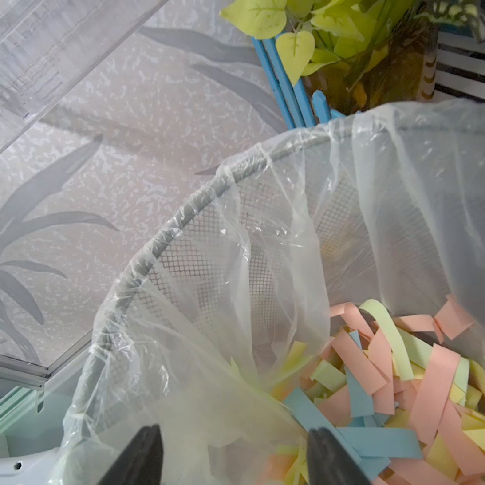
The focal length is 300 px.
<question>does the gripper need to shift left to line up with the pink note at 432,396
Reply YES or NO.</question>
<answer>NO.</answer>
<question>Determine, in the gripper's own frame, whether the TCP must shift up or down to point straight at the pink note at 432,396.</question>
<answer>Down.</answer>
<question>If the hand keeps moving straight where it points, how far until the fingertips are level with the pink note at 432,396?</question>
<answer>11.0 cm.</answer>
